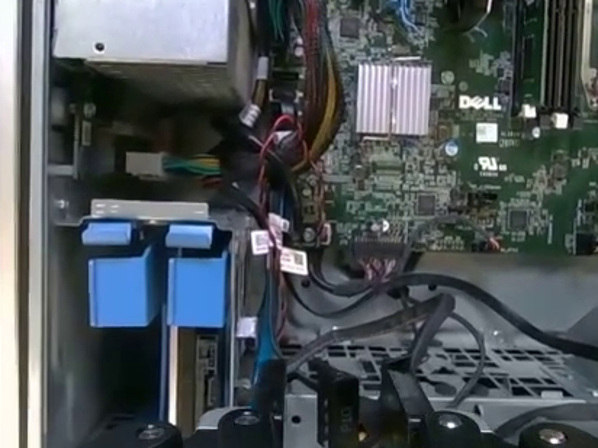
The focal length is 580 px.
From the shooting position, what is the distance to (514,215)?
36.0 cm

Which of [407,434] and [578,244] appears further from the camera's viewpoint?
[578,244]

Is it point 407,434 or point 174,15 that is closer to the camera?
point 407,434

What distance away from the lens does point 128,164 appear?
0.833ft

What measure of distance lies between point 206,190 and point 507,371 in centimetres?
19.5

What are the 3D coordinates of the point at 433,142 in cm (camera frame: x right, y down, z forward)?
(8.2, -5.0, 35.1)

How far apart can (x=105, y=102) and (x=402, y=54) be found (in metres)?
0.187

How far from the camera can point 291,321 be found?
14.55 inches

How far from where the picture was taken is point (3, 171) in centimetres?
35.6

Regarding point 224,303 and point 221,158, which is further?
point 221,158

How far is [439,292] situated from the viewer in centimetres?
37.5

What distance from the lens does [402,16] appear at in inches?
13.06

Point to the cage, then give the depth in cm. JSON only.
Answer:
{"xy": [508, 367], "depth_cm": 33.1}

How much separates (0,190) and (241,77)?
0.636ft

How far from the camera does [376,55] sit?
0.344m

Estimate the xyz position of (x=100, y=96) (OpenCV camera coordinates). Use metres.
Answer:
(-0.082, -0.053, 0.233)

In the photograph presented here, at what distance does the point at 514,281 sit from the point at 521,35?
0.506 ft

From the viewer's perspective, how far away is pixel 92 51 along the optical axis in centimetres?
19.9
